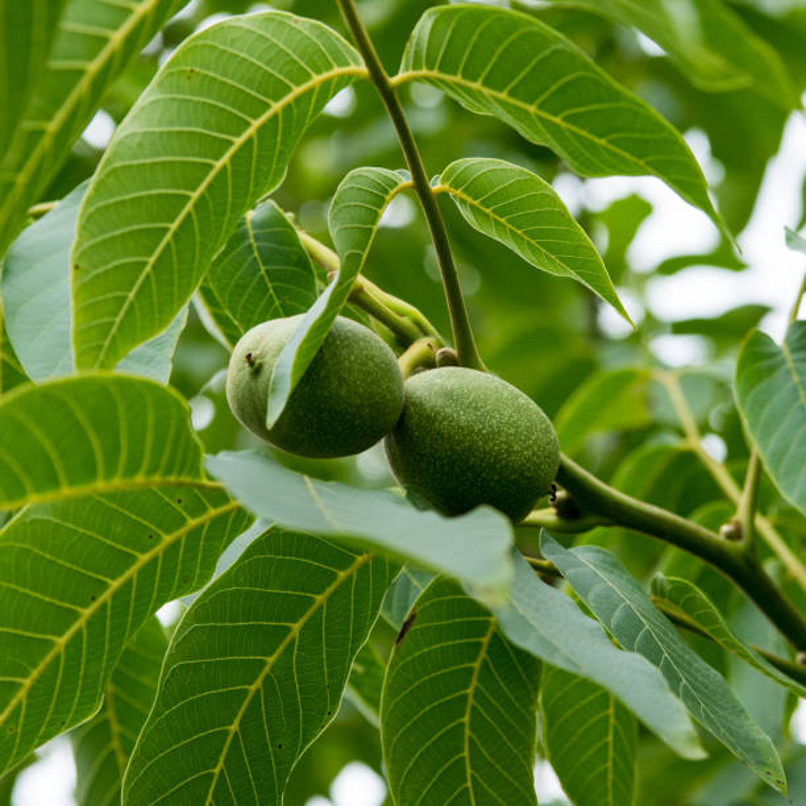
<question>Determine whether the green leaf at pixel x=194, y=170 is narrower than 0.02 meters. True or false?</question>
<answer>false</answer>
<question>I need the actual distance from the green walnut at pixel x=322, y=393 to the green leaf at pixel x=194, y=170, not the on-screen one.</question>
<answer>0.064 meters</answer>
<question>How broad is the green walnut at pixel x=322, y=393?</question>
<answer>0.045 meters</answer>
<question>i need the depth for the green leaf at pixel x=194, y=170</question>
<answer>0.406 meters</answer>
